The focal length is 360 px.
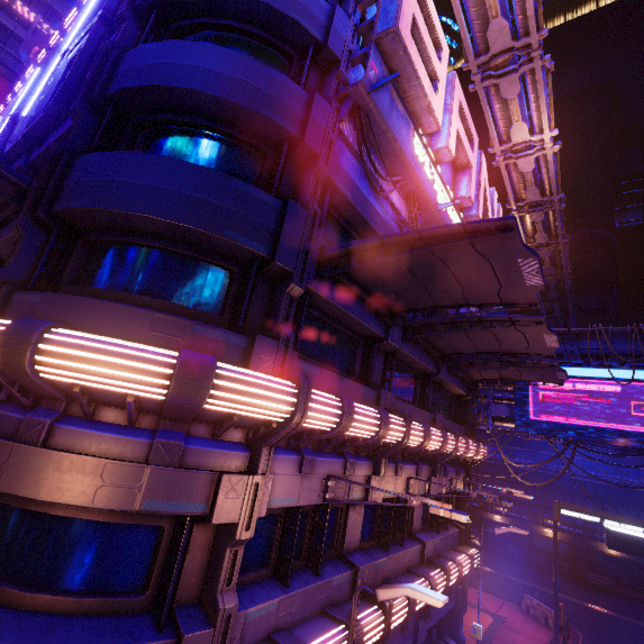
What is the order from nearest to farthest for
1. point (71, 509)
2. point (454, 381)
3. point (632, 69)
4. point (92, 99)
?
point (71, 509)
point (92, 99)
point (454, 381)
point (632, 69)

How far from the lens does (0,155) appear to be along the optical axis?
12.3 meters

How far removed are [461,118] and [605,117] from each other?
228ft

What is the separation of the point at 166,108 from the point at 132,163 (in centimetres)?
190

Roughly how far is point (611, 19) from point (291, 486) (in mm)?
85899

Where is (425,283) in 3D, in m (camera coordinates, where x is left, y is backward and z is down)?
(-2.65, -9.16, -0.98)

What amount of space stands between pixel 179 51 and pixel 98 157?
2950mm

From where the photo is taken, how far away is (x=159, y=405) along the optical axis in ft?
18.7

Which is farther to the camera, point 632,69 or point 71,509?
point 632,69

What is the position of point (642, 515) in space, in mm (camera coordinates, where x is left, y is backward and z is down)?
(-30438, -34178, 18334)

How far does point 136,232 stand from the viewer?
22.6ft

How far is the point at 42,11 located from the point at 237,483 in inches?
1746

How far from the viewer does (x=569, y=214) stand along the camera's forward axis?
66.5 meters

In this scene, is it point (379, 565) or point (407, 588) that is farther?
point (379, 565)

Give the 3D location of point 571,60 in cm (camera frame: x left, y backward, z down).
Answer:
(-4167, -5905, -4375)

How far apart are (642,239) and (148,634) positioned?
297ft

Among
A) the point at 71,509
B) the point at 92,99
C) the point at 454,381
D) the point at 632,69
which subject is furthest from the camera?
the point at 632,69

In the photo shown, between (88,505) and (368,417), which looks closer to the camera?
(88,505)

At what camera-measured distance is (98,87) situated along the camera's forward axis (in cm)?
790

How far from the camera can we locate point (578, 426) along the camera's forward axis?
20.8m

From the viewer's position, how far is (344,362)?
35.2 feet

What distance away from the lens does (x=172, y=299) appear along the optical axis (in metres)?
6.91

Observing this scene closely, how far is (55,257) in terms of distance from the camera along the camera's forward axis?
23.7ft
